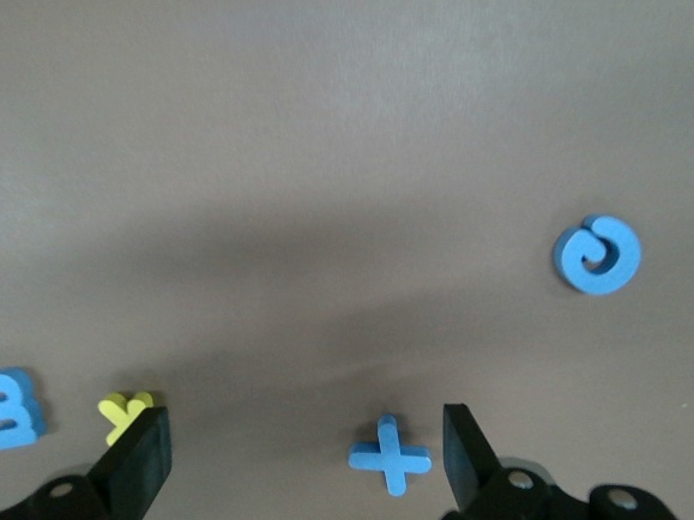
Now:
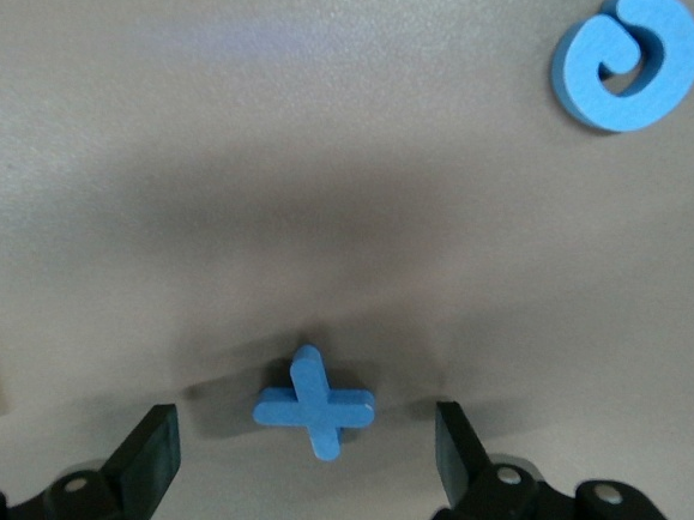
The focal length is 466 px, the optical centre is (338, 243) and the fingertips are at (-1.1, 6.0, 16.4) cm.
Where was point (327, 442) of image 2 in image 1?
[398, 483]
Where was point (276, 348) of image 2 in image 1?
[366, 415]
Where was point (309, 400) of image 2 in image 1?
[388, 452]
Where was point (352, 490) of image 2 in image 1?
[413, 519]
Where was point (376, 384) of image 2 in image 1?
[432, 443]
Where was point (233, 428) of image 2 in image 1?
[332, 470]
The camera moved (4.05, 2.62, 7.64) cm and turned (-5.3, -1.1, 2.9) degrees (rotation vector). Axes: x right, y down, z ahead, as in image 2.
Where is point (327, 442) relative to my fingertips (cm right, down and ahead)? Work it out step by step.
Match in image 1: (398, 483)
Lens distortion: small
With the camera's turn undone = (398, 483) rotated by (5.3, 1.1, -2.9) degrees = (415, 428)
Parallax in x = 415 − 327 = 88 px
Pixels from centre = 415 − 338 = 77 px
Depth = (focal length × move right − pixels from centre × move ahead) ÷ parallax = (466 × 4.05 − 77 × 7.64) ÷ 88 = (1887.3 − 588.28) ÷ 88 = 1299.02 ÷ 88 = 14.8 cm
Right of the camera = (x − centre x) × depth ÷ focal length = (327 − 338) × 14.8 ÷ 466 = -0.3 cm
Down from the camera = (y − centre y) × depth ÷ focal length = (442 − 243) × 14.8 ÷ 466 = 6.3 cm
Offset = (right, down, depth) − fingertips = (-0.3, 6.3, 14.8) − (-1.1, 6.0, 16.4) = (0.8, 0.3, -1.6) cm
Between the fingers? yes
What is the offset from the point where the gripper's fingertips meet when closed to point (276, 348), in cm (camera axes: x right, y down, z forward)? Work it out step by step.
Match in image 1: (366, 415)
Lens distortion: small
With the camera's turn undone = (366, 415) rotated by (5.3, 1.1, -2.9) degrees = (381, 366)
Parallax in x = 381 − 276 = 105 px
Pixels from centre = 381 − 338 = 43 px
Depth = (focal length × move right − pixels from centre × move ahead) ÷ parallax = (466 × 4.05 − 43 × 7.64) ÷ 105 = (1887.3 − 328.52) ÷ 105 = 1558.78 ÷ 105 = 14.8 cm
Right of the camera = (x − centre x) × depth ÷ focal length = (276 − 338) × 14.8 ÷ 466 = -2.0 cm
Down from the camera = (y − centre y) × depth ÷ focal length = (348 − 243) × 14.8 ÷ 466 = 3.3 cm
Offset = (right, down, depth) − fingertips = (-2.0, 3.3, 14.8) − (-1.1, 6.0, 16.4) = (-0.9, -2.7, -1.6) cm
Between the fingers? no
